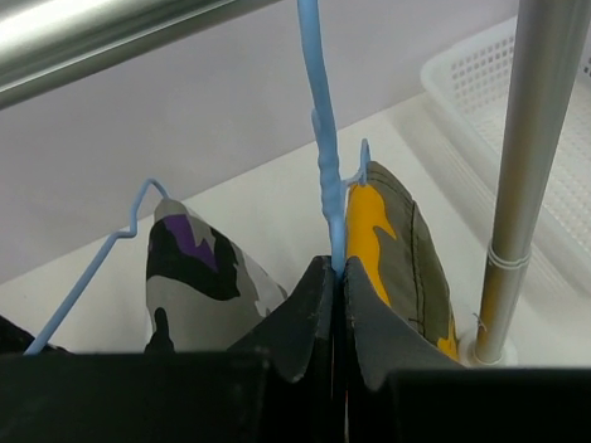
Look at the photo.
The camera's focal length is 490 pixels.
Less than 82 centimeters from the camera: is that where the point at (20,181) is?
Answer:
yes
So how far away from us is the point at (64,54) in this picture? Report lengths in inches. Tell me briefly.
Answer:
The distance from the camera to the point at (64,54) is 3.8 inches.
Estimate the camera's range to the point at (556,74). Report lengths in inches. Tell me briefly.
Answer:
The camera sees the point at (556,74) at a depth of 5.6 inches.
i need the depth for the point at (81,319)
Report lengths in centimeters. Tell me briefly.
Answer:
Relative to the camera, the point at (81,319) sits at a depth of 61.9 centimeters.
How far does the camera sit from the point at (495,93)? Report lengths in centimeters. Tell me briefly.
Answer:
The depth of the point at (495,93) is 61.4 centimeters.
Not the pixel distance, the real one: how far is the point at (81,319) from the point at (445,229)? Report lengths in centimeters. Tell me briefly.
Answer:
The distance separating the point at (81,319) and the point at (445,229) is roughly 45.0 centimeters.
